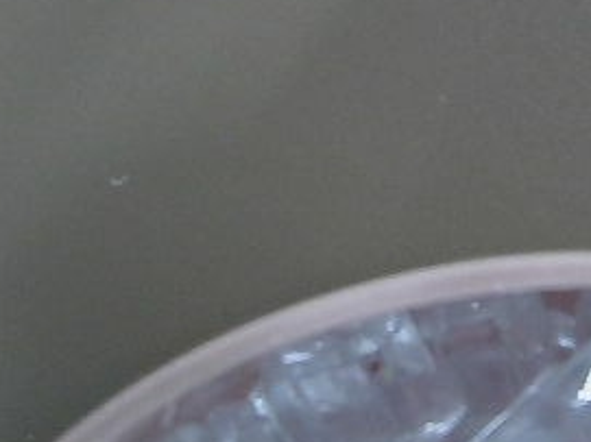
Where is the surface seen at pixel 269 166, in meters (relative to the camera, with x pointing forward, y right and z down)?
(0.215, -0.005, -0.012)

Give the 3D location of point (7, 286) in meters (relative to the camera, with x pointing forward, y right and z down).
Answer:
(0.233, -0.062, 0.014)

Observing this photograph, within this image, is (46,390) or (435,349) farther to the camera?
(46,390)

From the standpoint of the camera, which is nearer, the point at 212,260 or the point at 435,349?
the point at 435,349

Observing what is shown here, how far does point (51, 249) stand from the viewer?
0.23 meters

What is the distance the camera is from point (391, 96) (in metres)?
0.21

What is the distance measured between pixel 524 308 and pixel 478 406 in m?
0.02

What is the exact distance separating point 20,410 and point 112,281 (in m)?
0.04

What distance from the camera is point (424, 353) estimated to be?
0.618ft

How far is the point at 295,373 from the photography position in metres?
0.19

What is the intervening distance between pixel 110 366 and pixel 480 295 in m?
0.08

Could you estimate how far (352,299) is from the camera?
8.47 inches

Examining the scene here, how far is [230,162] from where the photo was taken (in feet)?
0.71

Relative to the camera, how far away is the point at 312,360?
194 mm

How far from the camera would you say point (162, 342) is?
0.743 feet

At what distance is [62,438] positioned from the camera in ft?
0.77

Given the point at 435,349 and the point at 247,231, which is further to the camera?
the point at 247,231

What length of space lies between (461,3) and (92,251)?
0.10 metres

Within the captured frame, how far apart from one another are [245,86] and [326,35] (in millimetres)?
20

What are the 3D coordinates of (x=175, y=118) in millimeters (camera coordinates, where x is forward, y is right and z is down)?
(218, -25, -22)

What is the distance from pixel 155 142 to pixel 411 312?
0.220 feet
